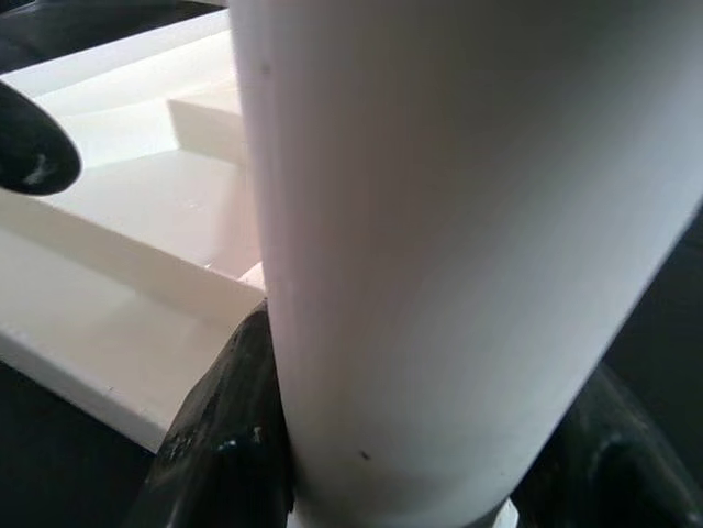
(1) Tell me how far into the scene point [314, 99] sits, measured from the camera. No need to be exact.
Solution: 4 centimeters
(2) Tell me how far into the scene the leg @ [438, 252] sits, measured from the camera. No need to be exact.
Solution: 5 centimeters
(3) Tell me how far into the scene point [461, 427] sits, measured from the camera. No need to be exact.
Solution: 5 centimeters
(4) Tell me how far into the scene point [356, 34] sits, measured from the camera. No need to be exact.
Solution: 4 centimeters
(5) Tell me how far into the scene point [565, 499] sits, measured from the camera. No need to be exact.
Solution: 6 centimeters
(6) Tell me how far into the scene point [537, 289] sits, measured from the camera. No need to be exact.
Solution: 5 centimeters
